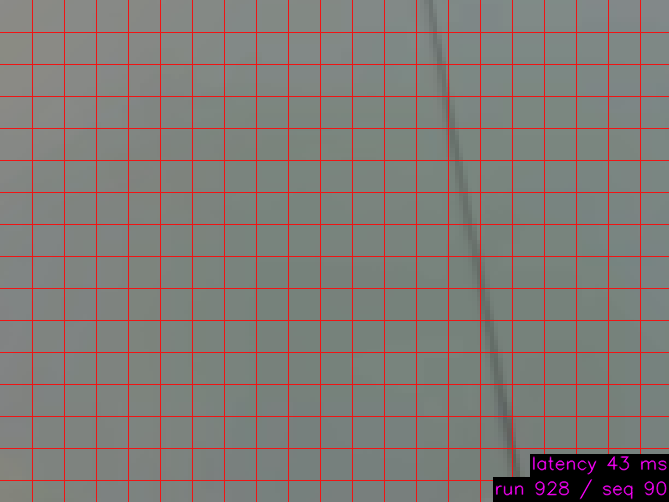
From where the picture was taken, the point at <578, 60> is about 77.3 centimeters away.
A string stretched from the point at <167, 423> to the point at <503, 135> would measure 22.4 centimeters.
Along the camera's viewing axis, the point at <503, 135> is 76.9 centimeters out.
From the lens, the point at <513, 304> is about 76.2 centimeters away.
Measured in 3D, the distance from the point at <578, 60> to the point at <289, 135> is 15.2 centimeters.
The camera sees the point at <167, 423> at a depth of 75.4 centimeters.
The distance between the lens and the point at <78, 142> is 76.7 centimeters.
